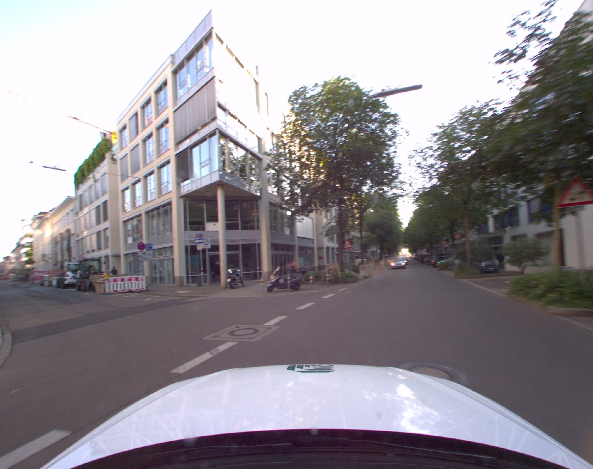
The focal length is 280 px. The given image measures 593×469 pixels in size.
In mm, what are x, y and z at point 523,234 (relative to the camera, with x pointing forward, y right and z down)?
(24527, 20138, -2)

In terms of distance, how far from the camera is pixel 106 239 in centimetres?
3512

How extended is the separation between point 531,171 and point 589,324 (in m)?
5.12

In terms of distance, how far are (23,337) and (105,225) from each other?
3115 cm

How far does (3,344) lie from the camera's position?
22.0 ft

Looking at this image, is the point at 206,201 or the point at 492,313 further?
the point at 206,201

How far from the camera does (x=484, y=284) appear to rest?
44.3ft

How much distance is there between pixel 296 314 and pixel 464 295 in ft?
21.9

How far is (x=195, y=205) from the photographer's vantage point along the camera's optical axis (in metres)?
25.3

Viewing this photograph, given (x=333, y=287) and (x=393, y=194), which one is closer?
(x=333, y=287)

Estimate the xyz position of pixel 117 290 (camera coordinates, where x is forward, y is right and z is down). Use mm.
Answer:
(18450, -11435, 3597)

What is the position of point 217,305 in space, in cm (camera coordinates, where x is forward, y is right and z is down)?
(1050, -291, 262)

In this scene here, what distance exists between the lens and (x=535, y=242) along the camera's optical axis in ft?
75.3

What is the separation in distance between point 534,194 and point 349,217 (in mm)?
20419

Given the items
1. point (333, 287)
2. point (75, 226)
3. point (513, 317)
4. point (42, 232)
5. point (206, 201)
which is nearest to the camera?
point (513, 317)

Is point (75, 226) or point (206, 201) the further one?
point (75, 226)

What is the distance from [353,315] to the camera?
277 inches

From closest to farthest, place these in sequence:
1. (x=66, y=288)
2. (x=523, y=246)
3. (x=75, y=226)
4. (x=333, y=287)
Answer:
1. (x=333, y=287)
2. (x=523, y=246)
3. (x=66, y=288)
4. (x=75, y=226)

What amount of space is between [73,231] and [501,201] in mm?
57020

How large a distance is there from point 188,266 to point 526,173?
2020 cm

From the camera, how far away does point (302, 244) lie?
99.5 ft

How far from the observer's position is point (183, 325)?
7.41 meters

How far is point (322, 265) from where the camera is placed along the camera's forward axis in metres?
38.3
